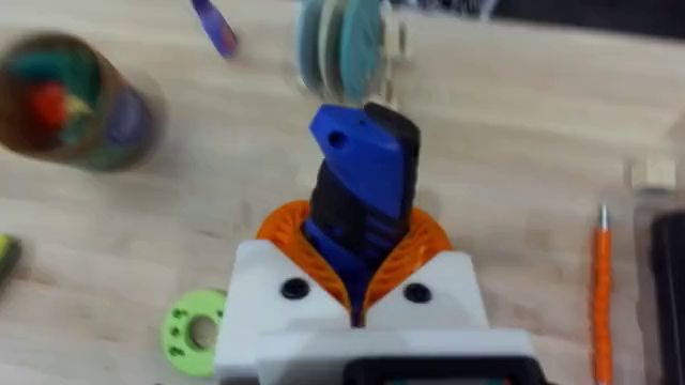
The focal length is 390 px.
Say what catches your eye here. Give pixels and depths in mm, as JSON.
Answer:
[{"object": "blue screwdriver", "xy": [364, 172], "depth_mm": 162}]

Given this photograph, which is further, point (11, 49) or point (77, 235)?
point (77, 235)

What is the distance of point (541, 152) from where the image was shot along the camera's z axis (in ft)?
1.564

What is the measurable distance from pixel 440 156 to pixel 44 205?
49.8cm

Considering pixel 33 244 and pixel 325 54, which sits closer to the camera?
pixel 325 54

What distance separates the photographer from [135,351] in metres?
0.447

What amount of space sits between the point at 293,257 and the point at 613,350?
0.440 metres

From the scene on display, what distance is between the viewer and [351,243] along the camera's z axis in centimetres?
16.7

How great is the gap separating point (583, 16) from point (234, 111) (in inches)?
57.06

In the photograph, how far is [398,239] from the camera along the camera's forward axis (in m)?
0.167

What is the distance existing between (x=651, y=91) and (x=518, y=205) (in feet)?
0.743

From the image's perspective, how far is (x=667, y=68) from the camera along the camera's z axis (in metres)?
0.491

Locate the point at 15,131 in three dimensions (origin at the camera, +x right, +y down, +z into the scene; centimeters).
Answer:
(-36.3, -6.1, 42.7)

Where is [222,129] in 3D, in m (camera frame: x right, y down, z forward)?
(-0.160, -0.073, 0.500)

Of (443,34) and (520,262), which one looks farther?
(443,34)

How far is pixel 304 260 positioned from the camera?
0.151 m

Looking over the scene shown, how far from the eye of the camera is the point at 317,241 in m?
0.169

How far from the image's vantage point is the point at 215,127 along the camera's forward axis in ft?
1.644
